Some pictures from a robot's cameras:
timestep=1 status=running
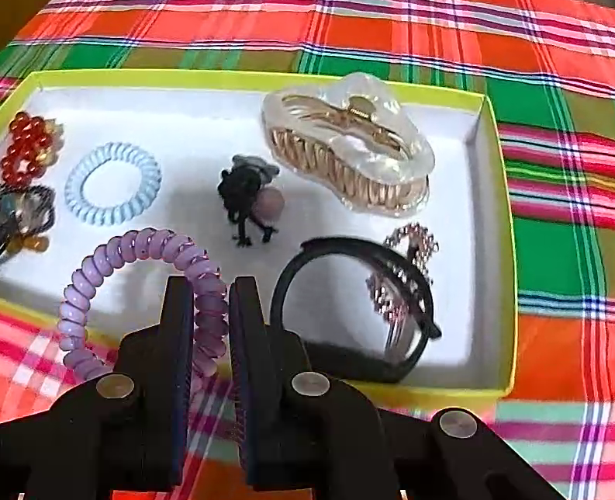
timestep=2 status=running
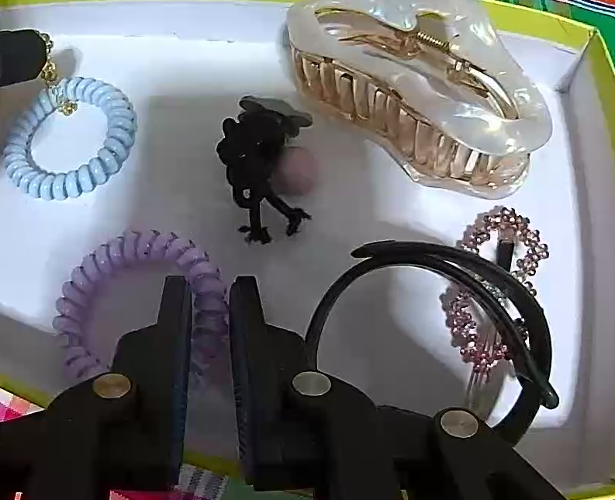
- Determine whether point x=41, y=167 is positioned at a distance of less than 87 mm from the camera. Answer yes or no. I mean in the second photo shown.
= No
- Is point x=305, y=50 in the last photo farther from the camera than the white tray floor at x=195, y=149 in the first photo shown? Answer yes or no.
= No
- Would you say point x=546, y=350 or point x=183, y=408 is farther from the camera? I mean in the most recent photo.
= point x=546, y=350
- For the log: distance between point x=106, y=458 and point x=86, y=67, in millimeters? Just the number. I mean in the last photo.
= 166
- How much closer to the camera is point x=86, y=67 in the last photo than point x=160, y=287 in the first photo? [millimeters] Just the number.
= 35
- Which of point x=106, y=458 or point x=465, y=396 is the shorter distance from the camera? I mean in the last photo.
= point x=106, y=458
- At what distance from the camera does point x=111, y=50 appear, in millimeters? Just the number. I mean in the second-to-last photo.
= 309
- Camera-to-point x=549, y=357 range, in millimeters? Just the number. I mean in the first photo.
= 189
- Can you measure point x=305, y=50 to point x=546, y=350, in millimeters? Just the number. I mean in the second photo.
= 107
